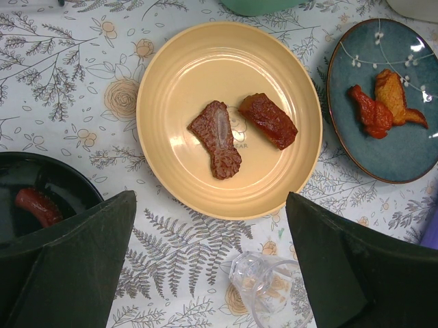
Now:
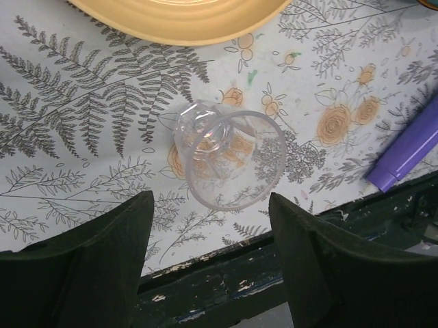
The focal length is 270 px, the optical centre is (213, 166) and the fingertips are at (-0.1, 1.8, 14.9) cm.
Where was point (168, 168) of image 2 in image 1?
[225, 305]
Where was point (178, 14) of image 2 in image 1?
[233, 200]
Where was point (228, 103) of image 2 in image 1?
[267, 252]
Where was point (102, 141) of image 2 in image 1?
[181, 284]
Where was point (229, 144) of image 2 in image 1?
[270, 284]
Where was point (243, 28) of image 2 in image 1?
[274, 207]
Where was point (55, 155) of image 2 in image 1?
[148, 296]
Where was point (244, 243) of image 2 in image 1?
out of view
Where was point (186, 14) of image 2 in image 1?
[238, 200]
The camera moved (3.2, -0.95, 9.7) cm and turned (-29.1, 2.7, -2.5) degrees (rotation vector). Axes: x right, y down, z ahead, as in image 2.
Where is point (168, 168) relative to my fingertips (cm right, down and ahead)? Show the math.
Match in image 1: (225, 305)
Lens distortion: small
Without the rotation = (225, 305) rotated by (29.1, -2.7, 2.5) degrees = (209, 157)
Parallax in x = 209 - 168 = 41 px
Pixels from centre = 209 - 213 = -4 px
Depth = (focal length × move right - pixels from centre × move ahead) / parallax = (270 × 3.2 - (-4) × 9.7) / 41 = (864 - (-38.8)) / 41 = 902.8 / 41 = 22.0 cm
Right of the camera = (x - centre x) × depth / focal length = (168 - 213) × 22.0 / 270 = -3.7 cm
Down from the camera = (y - centre y) × depth / focal length = (168 - 166) × 22.0 / 270 = 0.2 cm
From the fingertips = (right, down, depth) - fingertips = (-3.7, 0.2, 22.0) - (-0.1, 1.8, 14.9) = (-3.6, -1.6, 7.1) cm
Is that point where the fingertips would close? no
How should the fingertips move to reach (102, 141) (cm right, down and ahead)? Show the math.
Match in image 1: (181, 284)
Lens distortion: small
Without the rotation = (181, 284) rotated by (29.1, -2.7, 2.5) degrees = (169, 139)
Parallax in x = 169 - 102 = 67 px
Pixels from centre = 169 - 213 = -44 px
Depth = (focal length × move right - pixels from centre × move ahead) / parallax = (270 × 3.2 - (-44) × 9.7) / 67 = (864 - (-426.8)) / 67 = 1290.8 / 67 = 19.3 cm
Right of the camera = (x - centre x) × depth / focal length = (102 - 213) × 19.3 / 270 = -7.9 cm
Down from the camera = (y - centre y) × depth / focal length = (141 - 166) × 19.3 / 270 = -1.8 cm
From the fingertips = (right, down, depth) - fingertips = (-7.9, -1.8, 19.3) - (-0.1, 1.8, 14.9) = (-7.8, -3.6, 4.4) cm
Is that point where the fingertips would close? no
